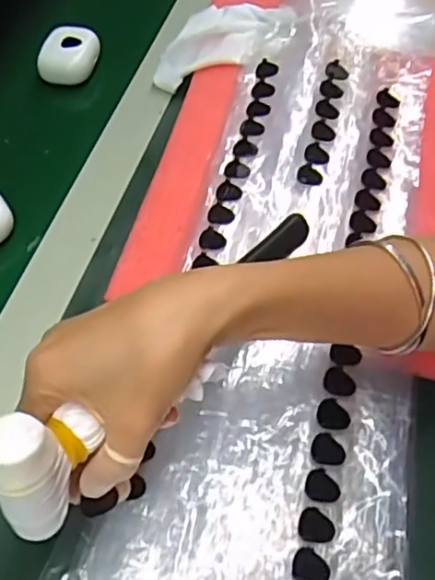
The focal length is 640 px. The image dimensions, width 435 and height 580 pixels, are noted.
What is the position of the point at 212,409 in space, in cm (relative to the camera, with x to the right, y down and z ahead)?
(-0.3, 6.6, 36.3)

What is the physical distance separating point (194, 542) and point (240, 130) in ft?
0.899

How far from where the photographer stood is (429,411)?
37.1cm

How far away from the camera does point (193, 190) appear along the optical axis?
17.42 inches

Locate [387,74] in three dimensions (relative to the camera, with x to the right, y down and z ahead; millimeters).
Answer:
(129, -165, 488)

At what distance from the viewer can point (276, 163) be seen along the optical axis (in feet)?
1.440

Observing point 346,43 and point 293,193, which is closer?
point 293,193

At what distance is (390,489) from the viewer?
344 mm

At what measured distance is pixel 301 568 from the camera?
12.66 inches

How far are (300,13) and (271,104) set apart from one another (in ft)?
0.360

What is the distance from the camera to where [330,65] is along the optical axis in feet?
1.562

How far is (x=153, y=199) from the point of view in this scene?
1.439ft

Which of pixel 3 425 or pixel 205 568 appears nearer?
pixel 3 425

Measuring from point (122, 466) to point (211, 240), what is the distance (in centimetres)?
17.8

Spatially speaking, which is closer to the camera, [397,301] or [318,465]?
[397,301]

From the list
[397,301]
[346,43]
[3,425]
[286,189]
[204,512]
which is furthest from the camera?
[346,43]

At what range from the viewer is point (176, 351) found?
264 mm

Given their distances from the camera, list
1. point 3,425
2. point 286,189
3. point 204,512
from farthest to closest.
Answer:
point 286,189 → point 204,512 → point 3,425

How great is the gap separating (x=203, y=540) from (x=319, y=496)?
0.206 ft

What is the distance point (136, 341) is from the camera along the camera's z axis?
263mm

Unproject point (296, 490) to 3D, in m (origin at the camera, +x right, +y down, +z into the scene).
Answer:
(0.040, 0.101, 0.339)

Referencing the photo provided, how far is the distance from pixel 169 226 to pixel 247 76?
0.139 metres

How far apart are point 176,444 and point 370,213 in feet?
0.645
